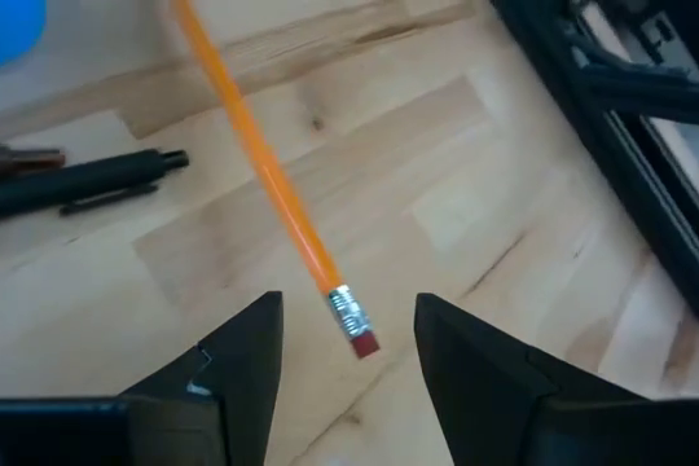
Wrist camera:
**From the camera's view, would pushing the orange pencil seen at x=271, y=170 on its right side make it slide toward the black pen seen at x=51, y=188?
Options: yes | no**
yes

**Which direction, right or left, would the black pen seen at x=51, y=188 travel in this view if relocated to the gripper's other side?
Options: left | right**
right

